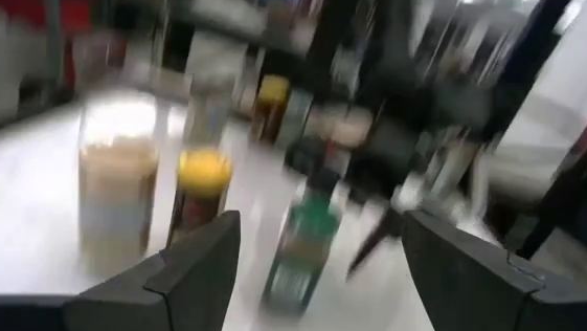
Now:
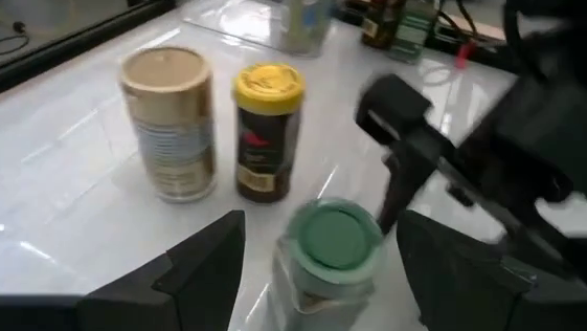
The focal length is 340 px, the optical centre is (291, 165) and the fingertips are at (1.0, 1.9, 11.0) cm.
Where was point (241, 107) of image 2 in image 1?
[184, 181]
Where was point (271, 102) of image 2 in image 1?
[211, 176]
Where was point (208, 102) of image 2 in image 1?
[155, 179]
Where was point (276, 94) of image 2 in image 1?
[214, 171]
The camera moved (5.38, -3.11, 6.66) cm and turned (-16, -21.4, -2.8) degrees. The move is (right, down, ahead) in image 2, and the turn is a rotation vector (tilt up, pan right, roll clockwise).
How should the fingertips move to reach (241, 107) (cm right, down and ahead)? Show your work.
In image 1: (184, 181)
Lens distortion: small
With the camera's turn undone = (184, 181) rotated by (16, 21.4, 2.8) degrees = (316, 83)
Disparity in x = 316 − 241 = 75 px
Pixels from centre = 316 − 291 = 25 px
Depth = (focal length × move right − pixels from centre × move ahead) ÷ disparity = (340 × 5.38 − 25 × 6.66) ÷ 75 = (1829.2 − 166.5) ÷ 75 = 1662.7 ÷ 75 = 22.2 cm
Right of the camera = (x − centre x) × depth ÷ focal length = (241 − 291) × 22.2 ÷ 340 = -3.3 cm
Down from the camera = (y − centre y) × depth ÷ focal length = (107 − 165) × 22.2 ÷ 340 = -3.8 cm
From the fingertips = (right, down, depth) − fingertips = (-3.3, -3.8, 22.2) − (1.0, 1.9, 11.0) = (-4.3, -5.7, 11.2) cm
Between the fingers? no
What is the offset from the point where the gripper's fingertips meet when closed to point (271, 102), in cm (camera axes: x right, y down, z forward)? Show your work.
In image 1: (211, 176)
Lens distortion: small
With the camera's turn undone = (211, 176) rotated by (16, 21.4, 2.8) degrees = (342, 78)
Disparity in x = 342 − 271 = 71 px
Pixels from centre = 342 − 291 = 51 px
Depth = (focal length × move right − pixels from centre × move ahead) ÷ disparity = (340 × 5.38 − 51 × 6.66) ÷ 71 = (1829.2 − 339.66) ÷ 71 = 1489.54 ÷ 71 = 21.0 cm
Right of the camera = (x − centre x) × depth ÷ focal length = (271 − 291) × 21.0 ÷ 340 = -1.2 cm
Down from the camera = (y − centre y) × depth ÷ focal length = (102 − 165) × 21.0 ÷ 340 = -3.9 cm
From the fingertips = (right, down, depth) − fingertips = (-1.2, -3.9, 21.0) − (1.0, 1.9, 11.0) = (-2.2, -5.8, 10.0) cm
Between the fingers? no
